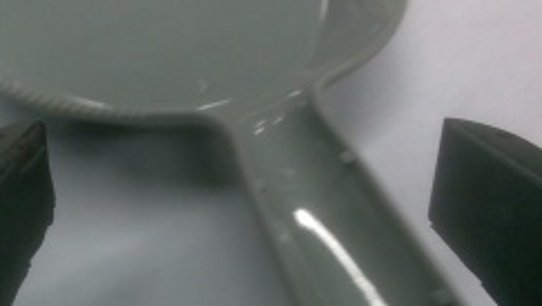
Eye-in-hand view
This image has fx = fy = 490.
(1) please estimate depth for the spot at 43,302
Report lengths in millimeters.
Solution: Estimated at 121mm.
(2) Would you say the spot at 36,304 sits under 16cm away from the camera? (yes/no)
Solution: yes
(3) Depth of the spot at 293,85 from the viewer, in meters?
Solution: 0.165m or so.
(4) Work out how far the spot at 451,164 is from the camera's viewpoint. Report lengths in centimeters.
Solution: 9.7cm from the camera.
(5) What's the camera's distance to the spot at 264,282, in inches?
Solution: Roughly 5.3in from the viewpoint.
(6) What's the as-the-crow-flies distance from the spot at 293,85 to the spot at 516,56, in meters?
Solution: approx 0.096m
